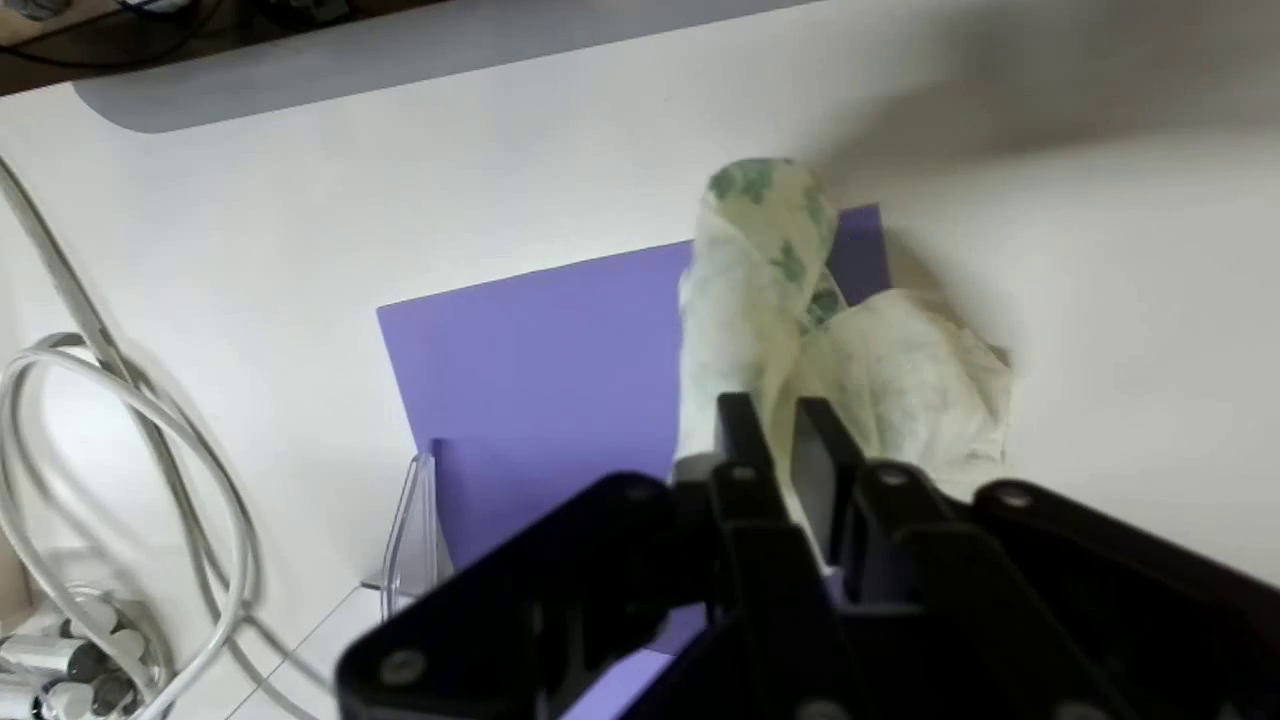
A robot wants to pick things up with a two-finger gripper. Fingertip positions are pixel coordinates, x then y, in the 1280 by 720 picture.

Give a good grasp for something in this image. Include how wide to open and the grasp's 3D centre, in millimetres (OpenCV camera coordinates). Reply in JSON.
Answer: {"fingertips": [[371, 511], [457, 549]], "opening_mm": 53, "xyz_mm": [-126, 91, 403]}

